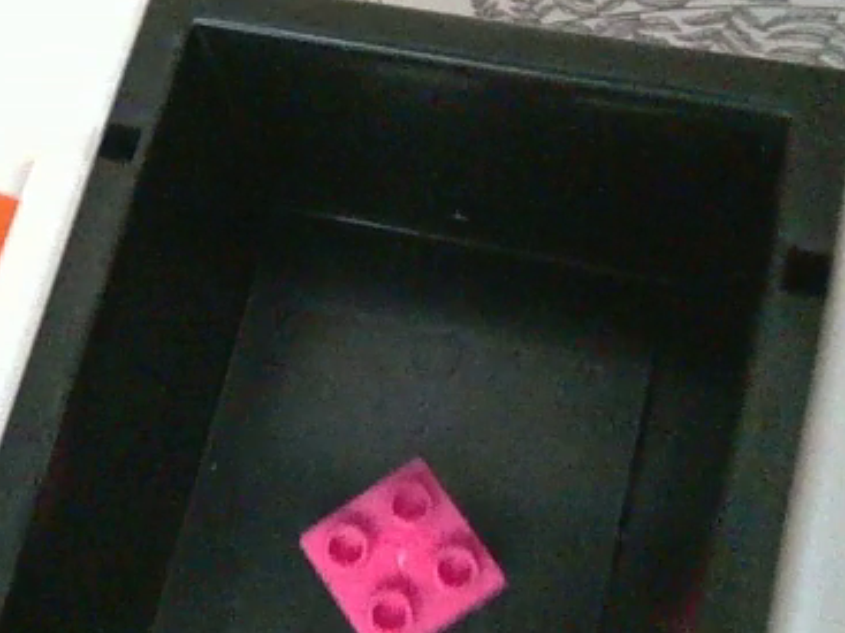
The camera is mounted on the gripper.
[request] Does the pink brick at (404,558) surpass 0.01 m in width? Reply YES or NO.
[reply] YES
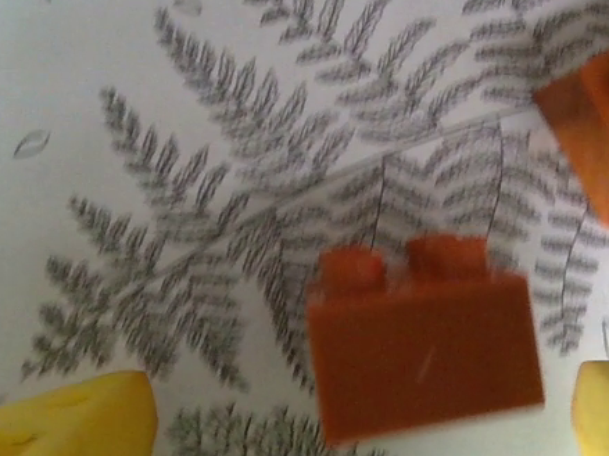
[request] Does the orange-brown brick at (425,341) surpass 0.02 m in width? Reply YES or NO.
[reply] YES
